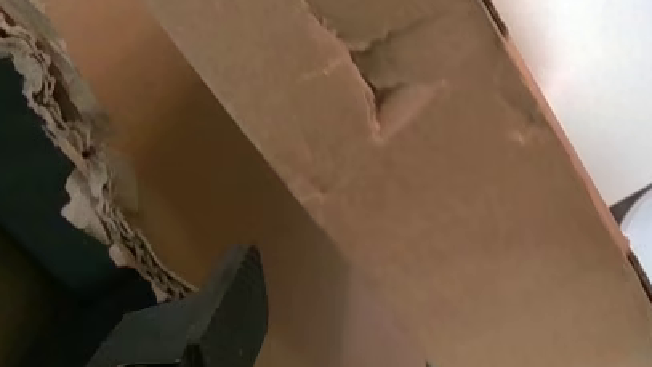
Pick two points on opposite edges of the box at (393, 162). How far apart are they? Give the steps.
Actual size ≈ 4.8 cm
Endpoints: (317, 222), (522, 61)
Size in pixels = √((522 − 317)² + (222 − 61)²) = 261 px
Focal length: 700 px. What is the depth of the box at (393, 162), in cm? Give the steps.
Depth = focal length × actual size / size in pixels = 700 × 4.8 / 261 = 12.9 cm
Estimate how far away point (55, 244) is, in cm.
46.1
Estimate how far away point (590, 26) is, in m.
0.359
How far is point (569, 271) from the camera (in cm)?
14.3
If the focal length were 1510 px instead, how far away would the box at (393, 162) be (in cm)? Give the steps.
Depth = focal length × actual size / size in pixels = 1510 × 4.8 / 261 = 27.8 cm
